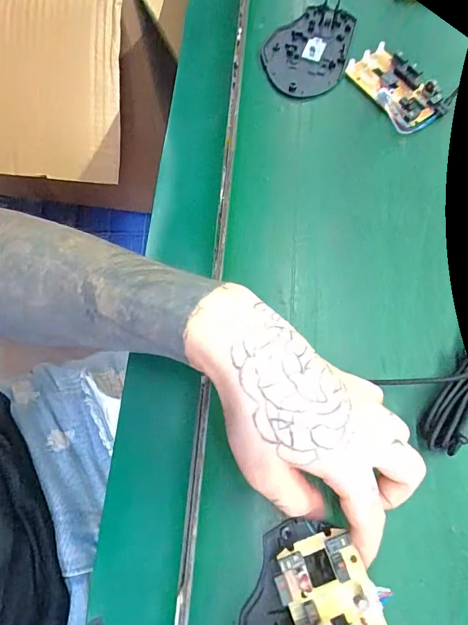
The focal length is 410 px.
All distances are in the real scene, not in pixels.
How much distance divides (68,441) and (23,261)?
0.22 metres

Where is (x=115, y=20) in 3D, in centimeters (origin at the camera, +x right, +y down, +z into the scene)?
(-11.6, -28.8, 40.0)

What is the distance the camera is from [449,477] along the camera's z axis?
0.834 feet

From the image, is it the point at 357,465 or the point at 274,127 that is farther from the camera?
the point at 274,127

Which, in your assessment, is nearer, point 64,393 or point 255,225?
point 255,225

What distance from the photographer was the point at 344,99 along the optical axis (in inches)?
13.87

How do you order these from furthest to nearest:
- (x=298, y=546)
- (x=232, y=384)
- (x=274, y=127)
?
1. (x=274, y=127)
2. (x=298, y=546)
3. (x=232, y=384)

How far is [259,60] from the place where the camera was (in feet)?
1.21

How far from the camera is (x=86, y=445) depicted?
0.39m

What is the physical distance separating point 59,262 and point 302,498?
18.4 centimetres

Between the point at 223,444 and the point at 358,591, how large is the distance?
0.11 m

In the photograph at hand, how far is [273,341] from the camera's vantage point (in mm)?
200

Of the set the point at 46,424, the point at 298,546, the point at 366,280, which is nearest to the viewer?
the point at 298,546

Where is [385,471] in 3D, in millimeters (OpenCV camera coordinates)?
(82, 86, 221)

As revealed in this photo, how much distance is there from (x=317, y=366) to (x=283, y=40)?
1.062 ft

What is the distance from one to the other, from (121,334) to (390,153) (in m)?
0.26

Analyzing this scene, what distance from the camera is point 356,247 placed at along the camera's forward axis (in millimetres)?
306

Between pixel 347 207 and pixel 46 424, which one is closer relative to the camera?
pixel 347 207

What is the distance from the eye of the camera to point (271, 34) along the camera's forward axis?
1.248ft

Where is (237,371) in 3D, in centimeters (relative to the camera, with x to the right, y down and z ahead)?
(0.2, 2.8, 19.2)

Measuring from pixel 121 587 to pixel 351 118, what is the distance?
37.6cm

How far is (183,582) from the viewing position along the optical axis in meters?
0.24

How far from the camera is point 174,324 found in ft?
0.66
